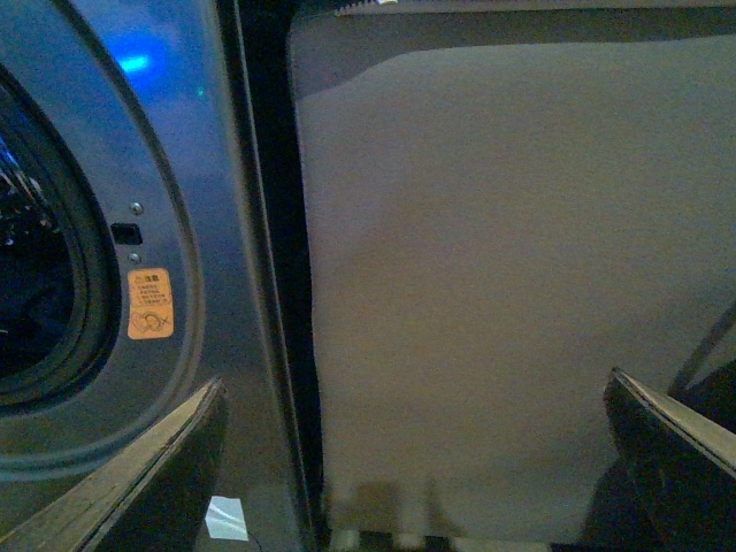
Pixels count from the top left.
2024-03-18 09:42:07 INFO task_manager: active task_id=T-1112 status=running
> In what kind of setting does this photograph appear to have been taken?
A dimly lit indoor space with machines
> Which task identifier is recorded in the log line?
T-1112
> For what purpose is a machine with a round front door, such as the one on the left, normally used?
Washing or drying laundry
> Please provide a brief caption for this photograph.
Gripper jaws before a pale panel and a round-doored machine
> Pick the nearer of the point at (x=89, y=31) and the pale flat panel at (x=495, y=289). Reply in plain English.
Of the point at (x=89, y=31) and the pale flat panel at (x=495, y=289), the lower depth value goes to the point at (x=89, y=31).
